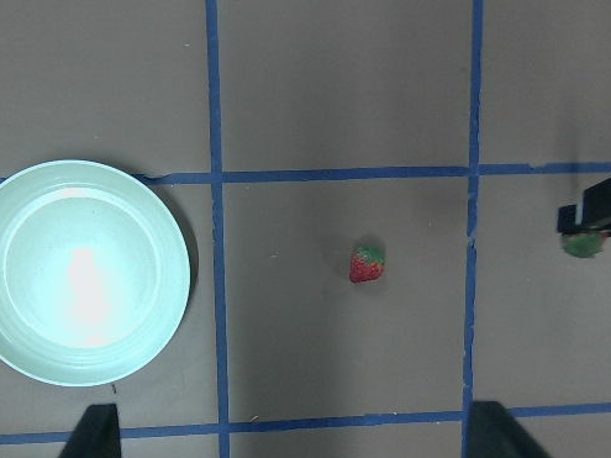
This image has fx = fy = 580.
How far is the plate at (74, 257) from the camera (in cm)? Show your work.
Real size ≈ 19.5 cm
Opposite edges: (74, 161), (74, 385)
Size in pixels = 385 - 161 = 224 px
Distance = focal length × real size / size in pixels = 580 × 19.5 / 224 = 50.5 cm
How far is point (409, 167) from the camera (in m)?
0.530
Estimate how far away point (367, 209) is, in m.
0.532
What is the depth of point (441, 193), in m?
0.535
